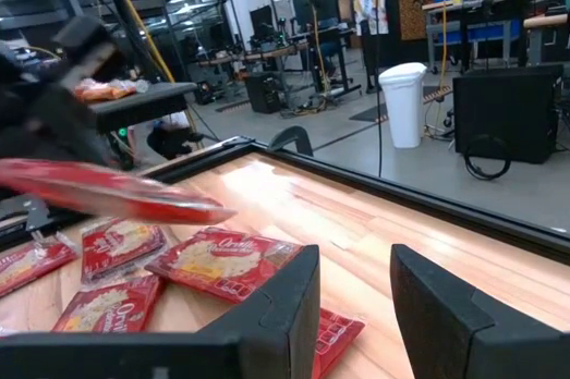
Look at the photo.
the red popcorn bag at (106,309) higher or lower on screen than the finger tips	Lower
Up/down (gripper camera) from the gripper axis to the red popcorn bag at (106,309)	Down
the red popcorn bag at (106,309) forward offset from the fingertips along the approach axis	8.1 inches
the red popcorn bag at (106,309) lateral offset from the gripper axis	9.6 inches left
